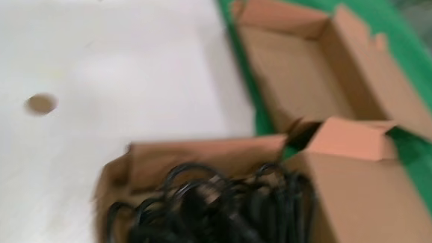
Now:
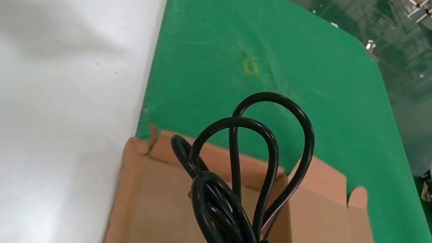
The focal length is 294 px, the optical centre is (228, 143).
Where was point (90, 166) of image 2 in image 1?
[205, 33]
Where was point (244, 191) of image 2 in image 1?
[304, 41]
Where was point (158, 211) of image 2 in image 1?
[260, 53]
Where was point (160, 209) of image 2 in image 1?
[260, 52]
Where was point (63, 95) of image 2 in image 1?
out of view
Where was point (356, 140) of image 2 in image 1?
[363, 9]
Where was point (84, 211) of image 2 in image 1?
[217, 57]
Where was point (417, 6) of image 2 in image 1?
out of view
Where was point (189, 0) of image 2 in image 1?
out of view
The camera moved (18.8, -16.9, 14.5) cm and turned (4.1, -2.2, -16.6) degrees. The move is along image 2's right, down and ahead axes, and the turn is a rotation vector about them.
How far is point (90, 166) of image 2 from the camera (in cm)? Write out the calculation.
In image 1: (205, 33)
Lens distortion: small
Corrected for the turn = (205, 33) rotated by (-4.1, 2.2, 16.6) degrees = (245, 56)
Parallax in x = 245 - 90 = 155 px
Pixels from centre = 245 - 228 = 17 px
Depth = (focal length × move right - pixels from centre × move ahead) / parallax = (294 × 18.8 - 17 × 14.5) / 155 = (5527.2 - 246.5) / 155 = 5280.7 / 155 = 34.1 cm
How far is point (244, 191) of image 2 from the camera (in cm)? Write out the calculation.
In image 1: (304, 41)
Lens distortion: small
Corrected for the turn = (304, 41) rotated by (-4.1, 2.2, 16.6) degrees = (337, 90)
Parallax in y = 90 - 191 = -101 px
Pixels from centre = 90 - 143 = -53 px
Depth = (focal length × move down - pixels from centre × move ahead) / parallax = (294 × (-16.9) - (-53) × 14.5) / (-101) = (-4968.6 - (-768.5)) / (-101) = -4200.1 / (-101) = 41.6 cm
